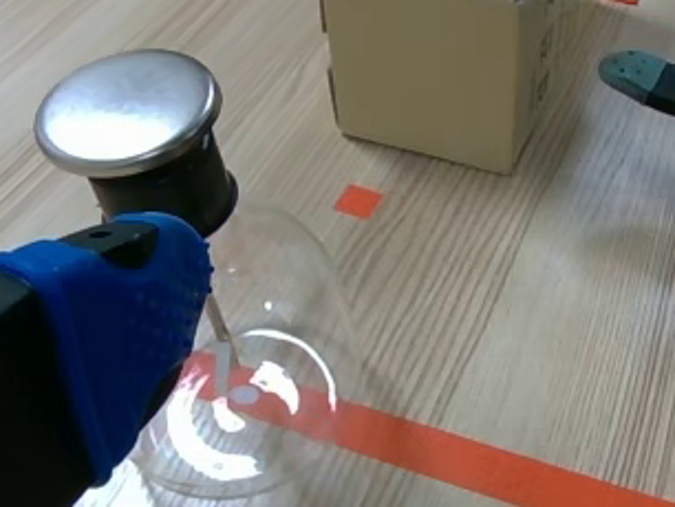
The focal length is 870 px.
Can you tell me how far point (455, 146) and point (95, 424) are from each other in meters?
0.349

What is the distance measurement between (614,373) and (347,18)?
20.2cm

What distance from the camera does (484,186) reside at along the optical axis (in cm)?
42.9

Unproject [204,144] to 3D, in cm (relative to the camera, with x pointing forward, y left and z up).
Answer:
(24.9, 3.6, 3.1)

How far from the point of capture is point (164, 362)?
0.357ft

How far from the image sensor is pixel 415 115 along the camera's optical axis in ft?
1.399

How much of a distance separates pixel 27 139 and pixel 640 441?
1.149 ft

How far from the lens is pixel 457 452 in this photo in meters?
0.332

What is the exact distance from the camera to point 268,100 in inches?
19.41

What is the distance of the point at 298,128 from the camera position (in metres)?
0.472

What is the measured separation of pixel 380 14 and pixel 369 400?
0.173m

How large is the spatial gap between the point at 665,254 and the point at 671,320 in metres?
0.039

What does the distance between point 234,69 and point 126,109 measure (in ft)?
0.917

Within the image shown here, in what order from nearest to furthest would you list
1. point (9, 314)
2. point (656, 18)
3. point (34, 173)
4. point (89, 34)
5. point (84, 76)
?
point (9, 314), point (84, 76), point (34, 173), point (656, 18), point (89, 34)

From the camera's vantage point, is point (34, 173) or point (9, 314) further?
point (34, 173)

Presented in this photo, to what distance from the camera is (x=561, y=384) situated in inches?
13.63

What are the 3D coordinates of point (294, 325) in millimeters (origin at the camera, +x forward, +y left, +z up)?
(316, 14, -25)

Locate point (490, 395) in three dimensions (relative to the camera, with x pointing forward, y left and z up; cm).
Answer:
(34.8, -6.2, -5.7)

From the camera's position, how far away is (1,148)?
486 millimetres

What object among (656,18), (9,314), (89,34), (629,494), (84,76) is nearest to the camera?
(9,314)

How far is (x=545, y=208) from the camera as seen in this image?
0.415m

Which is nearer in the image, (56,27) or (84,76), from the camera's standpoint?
(84,76)

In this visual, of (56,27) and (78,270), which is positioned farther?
(56,27)
